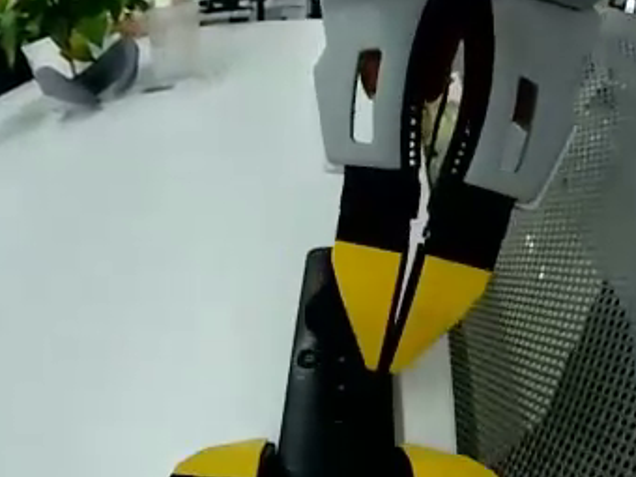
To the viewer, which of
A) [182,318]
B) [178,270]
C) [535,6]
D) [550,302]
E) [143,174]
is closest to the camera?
[535,6]

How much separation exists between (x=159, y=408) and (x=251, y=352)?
0.046 m

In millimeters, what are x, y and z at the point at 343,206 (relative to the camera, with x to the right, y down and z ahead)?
(7, -9, 110)

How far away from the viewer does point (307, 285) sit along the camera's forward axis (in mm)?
164

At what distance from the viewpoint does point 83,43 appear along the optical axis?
48.8cm

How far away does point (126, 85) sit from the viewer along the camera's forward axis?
52.5 centimetres

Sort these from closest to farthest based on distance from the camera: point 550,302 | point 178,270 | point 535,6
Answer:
1. point 535,6
2. point 550,302
3. point 178,270

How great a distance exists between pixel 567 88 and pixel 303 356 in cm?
12.1

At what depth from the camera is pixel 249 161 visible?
0.310m

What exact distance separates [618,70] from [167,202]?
11.48 inches

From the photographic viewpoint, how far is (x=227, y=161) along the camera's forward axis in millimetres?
313

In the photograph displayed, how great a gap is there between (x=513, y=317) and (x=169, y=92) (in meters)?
0.534

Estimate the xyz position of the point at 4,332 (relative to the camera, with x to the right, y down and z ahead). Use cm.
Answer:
(-17.7, 5.0, 16.6)

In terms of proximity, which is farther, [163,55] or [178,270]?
[163,55]

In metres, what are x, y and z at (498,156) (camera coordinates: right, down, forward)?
(0.047, -0.022, 0.095)

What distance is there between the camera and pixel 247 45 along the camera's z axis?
84.3 cm

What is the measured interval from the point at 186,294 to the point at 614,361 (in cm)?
19.7

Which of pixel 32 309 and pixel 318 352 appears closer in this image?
pixel 318 352

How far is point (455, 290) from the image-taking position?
0.352 feet

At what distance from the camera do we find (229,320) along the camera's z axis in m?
0.177

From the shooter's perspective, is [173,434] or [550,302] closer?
[173,434]

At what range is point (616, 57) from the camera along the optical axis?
14.8 centimetres

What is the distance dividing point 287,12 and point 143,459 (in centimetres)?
619.1
